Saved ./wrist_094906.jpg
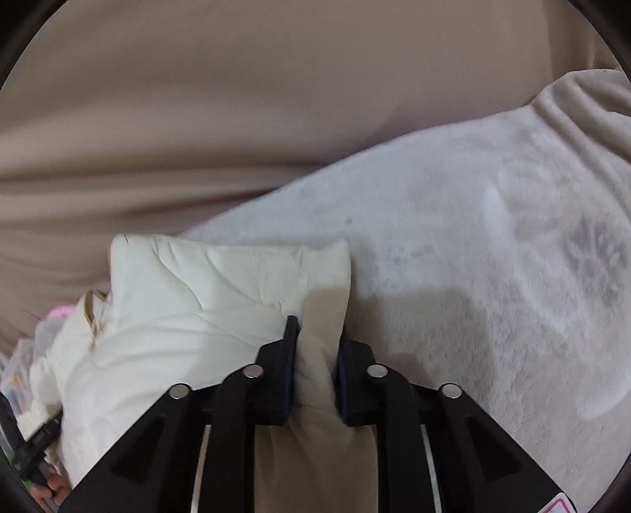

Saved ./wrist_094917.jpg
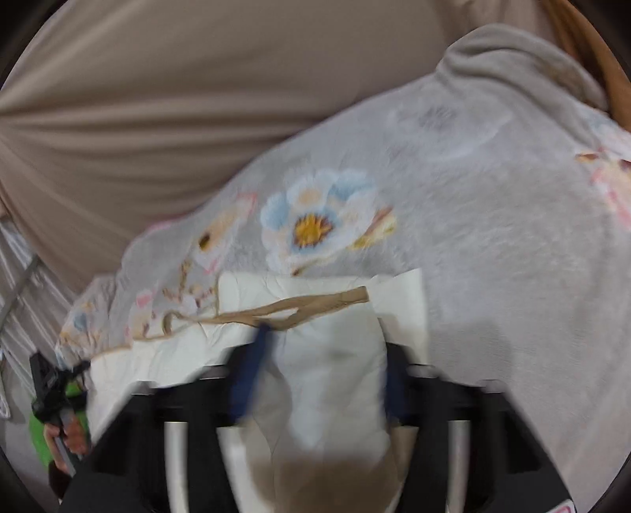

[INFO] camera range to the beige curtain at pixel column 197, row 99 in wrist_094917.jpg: 345 millimeters
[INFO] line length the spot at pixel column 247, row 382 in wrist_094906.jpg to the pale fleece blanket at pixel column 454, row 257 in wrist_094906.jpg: 111 millimeters
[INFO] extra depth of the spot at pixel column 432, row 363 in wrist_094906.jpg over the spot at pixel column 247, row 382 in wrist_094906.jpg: 26 millimeters
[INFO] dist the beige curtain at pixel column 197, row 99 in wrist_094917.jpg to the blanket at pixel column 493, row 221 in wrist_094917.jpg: 500 millimeters
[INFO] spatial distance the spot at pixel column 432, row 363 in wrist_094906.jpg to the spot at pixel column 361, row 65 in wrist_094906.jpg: 173 millimeters
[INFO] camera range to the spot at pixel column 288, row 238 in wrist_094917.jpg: 304 millimeters
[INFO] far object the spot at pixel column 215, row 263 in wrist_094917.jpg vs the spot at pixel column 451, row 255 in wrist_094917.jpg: The spot at pixel column 215, row 263 in wrist_094917.jpg
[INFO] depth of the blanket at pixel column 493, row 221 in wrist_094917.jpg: 177 millimeters
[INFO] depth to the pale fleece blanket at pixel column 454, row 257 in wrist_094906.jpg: 113 millimeters
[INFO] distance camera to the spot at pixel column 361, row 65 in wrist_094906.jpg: 116 millimeters
